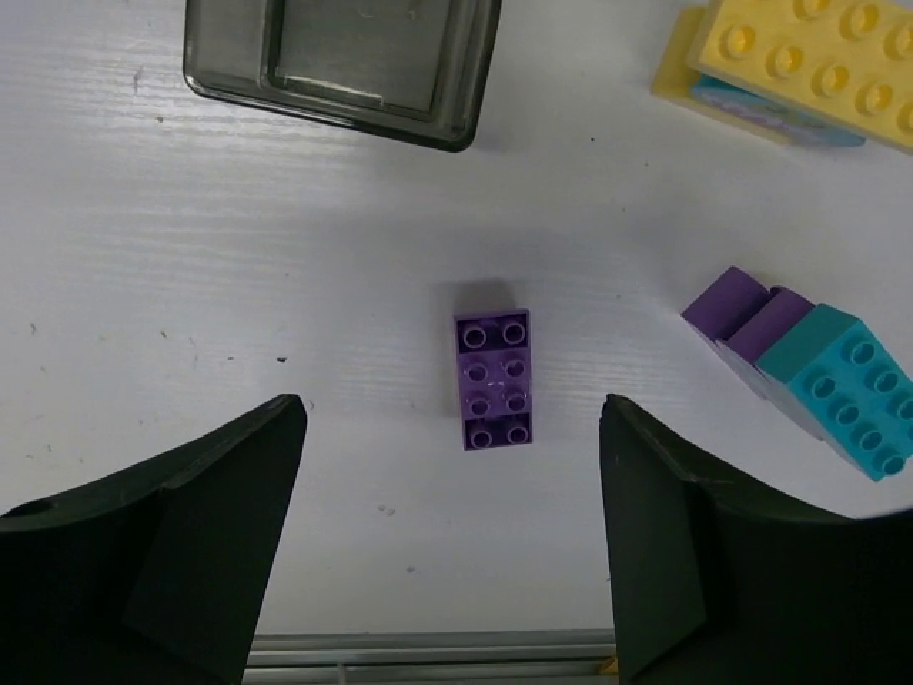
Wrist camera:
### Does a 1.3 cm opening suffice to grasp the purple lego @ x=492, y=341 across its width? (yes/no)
no

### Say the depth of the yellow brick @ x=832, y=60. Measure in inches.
Maybe 6 in.

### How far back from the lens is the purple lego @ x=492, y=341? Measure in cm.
Approximately 23 cm.

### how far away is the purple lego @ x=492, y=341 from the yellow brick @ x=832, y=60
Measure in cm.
It's about 14 cm.

